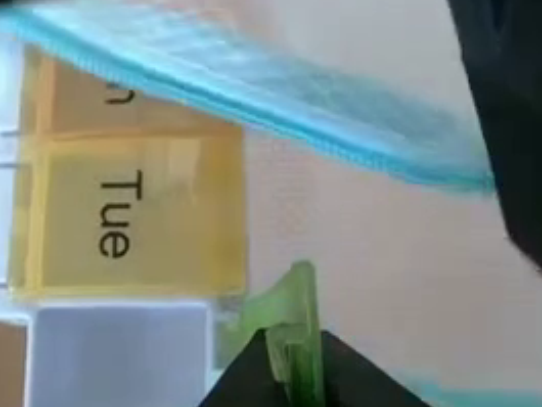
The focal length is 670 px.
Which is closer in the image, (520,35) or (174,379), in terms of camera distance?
(520,35)

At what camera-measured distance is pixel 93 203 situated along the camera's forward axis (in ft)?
0.381

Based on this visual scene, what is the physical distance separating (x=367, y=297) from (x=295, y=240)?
32 millimetres

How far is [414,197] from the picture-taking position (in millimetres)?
240

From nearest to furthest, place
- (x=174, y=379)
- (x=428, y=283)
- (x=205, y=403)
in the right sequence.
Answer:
(x=205, y=403) < (x=174, y=379) < (x=428, y=283)

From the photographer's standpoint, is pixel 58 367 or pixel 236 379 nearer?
pixel 236 379

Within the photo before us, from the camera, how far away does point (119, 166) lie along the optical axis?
11.8 cm

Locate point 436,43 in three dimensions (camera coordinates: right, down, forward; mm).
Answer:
(63, -61, 262)

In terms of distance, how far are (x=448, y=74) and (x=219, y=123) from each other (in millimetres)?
160

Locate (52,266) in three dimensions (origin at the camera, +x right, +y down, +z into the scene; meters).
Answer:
(-0.038, 0.011, 0.114)

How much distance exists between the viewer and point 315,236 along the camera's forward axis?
237 mm

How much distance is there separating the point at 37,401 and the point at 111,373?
14 mm

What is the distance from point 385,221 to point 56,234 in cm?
14.5

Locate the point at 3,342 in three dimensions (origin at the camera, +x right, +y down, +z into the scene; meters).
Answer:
(-0.097, 0.050, 0.232)

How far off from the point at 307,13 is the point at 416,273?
0.377ft

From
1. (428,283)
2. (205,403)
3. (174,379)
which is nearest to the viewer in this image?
(205,403)

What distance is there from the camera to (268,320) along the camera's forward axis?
11.2 centimetres

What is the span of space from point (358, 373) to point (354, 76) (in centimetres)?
19.0

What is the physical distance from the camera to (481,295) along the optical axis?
224mm

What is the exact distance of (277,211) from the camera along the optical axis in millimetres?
242

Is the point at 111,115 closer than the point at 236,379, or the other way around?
the point at 236,379

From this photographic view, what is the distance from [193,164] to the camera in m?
0.118

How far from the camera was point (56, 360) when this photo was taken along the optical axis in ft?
0.374
